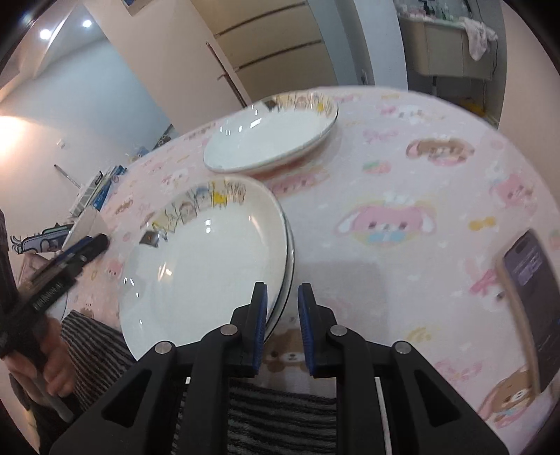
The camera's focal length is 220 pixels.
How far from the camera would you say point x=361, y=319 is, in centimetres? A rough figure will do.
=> 14
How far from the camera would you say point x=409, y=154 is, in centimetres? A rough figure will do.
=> 19
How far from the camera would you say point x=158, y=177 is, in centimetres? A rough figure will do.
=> 40
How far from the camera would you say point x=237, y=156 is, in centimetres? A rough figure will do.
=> 31
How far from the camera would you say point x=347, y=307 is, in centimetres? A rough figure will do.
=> 14
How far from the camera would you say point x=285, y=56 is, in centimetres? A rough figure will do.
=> 84
